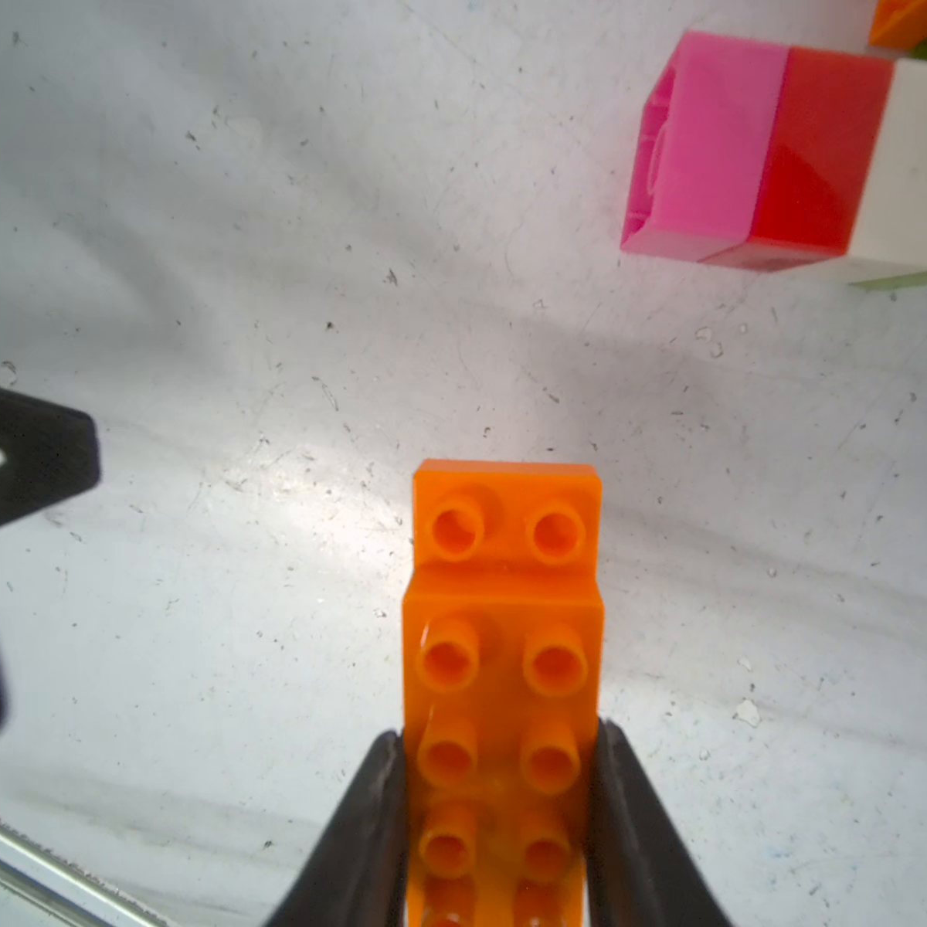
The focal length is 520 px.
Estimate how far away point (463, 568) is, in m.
0.08
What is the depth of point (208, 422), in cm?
13.2
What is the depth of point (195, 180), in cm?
11.8
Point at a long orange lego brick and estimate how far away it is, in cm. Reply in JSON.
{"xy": [500, 634], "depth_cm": 7.5}
